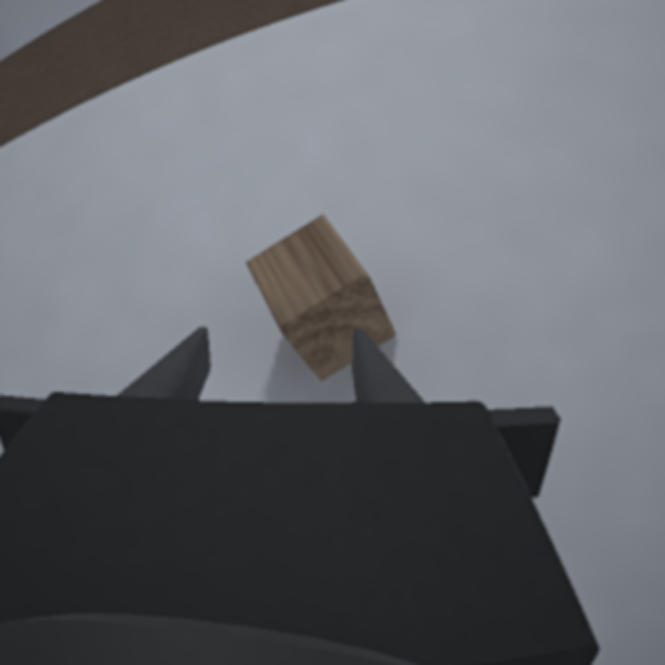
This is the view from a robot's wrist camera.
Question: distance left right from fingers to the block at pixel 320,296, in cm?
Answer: 1.1 to the right

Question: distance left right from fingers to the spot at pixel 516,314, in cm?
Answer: 9.2 to the right

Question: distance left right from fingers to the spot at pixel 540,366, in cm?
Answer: 9.6 to the right

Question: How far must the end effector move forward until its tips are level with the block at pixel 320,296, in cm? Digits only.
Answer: 4.3

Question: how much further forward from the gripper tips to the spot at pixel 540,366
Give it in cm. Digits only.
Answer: 3.7

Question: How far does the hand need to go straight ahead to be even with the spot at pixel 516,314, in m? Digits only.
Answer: 0.058

